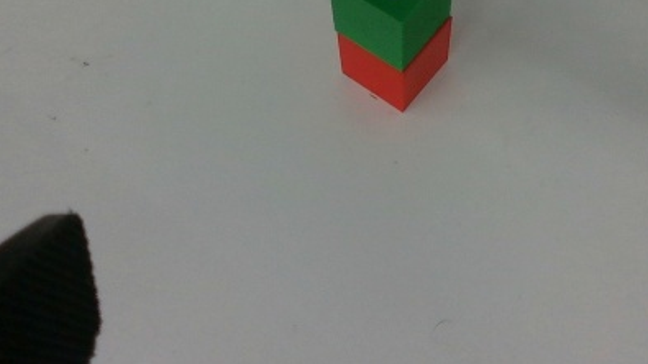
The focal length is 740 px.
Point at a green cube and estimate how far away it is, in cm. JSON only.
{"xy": [391, 25], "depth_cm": 39.4}
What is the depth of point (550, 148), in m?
0.447
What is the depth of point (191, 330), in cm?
40.5
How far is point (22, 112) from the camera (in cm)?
47.6
